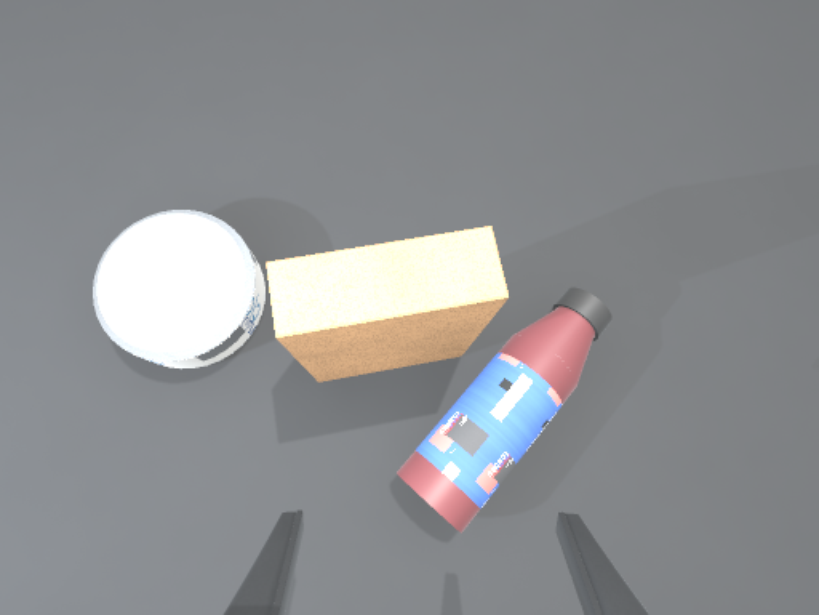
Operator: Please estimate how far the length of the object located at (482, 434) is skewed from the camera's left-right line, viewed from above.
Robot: 49 deg
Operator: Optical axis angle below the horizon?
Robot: 75 deg
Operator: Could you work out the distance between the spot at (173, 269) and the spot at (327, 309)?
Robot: 13.8 cm
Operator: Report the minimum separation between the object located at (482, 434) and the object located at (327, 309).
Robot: 1.4 cm
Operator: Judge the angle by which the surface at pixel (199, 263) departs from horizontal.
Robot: 0 deg
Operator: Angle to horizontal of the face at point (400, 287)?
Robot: 0 deg
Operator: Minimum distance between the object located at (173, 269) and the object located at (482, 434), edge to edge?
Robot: 11.2 cm
